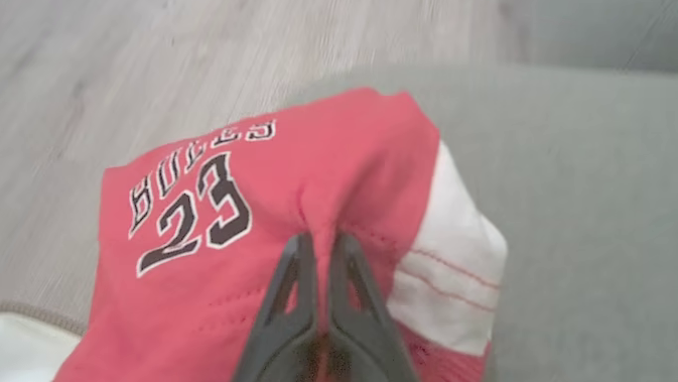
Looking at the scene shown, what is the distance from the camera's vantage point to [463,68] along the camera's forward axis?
12.56 inches

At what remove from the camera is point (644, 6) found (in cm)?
41.0

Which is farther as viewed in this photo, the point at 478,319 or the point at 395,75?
the point at 395,75

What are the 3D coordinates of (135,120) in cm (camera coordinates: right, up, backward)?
(-34.4, 12.0, -82.2)

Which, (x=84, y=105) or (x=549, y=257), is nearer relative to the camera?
(x=549, y=257)

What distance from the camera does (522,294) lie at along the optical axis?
210mm

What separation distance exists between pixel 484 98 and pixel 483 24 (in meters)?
0.65

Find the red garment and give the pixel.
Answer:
(240,225)

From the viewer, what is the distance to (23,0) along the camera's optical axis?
1.07 m

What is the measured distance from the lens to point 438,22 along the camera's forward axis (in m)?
0.89

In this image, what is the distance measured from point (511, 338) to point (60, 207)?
0.73m

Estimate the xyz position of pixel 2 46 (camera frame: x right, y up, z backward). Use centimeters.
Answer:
(-69.3, 29.8, -98.3)

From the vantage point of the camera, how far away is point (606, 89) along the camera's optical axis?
11.31 inches

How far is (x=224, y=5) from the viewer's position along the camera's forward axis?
38.53 inches

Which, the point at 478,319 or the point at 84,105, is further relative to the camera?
the point at 84,105

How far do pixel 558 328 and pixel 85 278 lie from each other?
25.09 inches

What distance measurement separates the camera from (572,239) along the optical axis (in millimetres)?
223

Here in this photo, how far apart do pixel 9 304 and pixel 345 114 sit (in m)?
0.48
